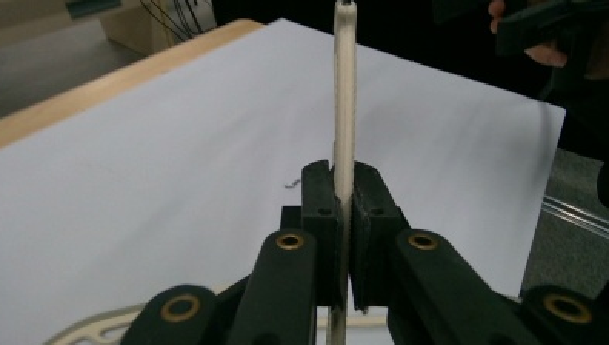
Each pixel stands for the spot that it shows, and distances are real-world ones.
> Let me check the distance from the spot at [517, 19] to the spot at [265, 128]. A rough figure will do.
27 cm
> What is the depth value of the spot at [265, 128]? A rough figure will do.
40 cm
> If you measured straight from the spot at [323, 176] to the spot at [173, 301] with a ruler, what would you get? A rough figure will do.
5 cm
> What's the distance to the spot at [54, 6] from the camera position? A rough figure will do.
120 cm
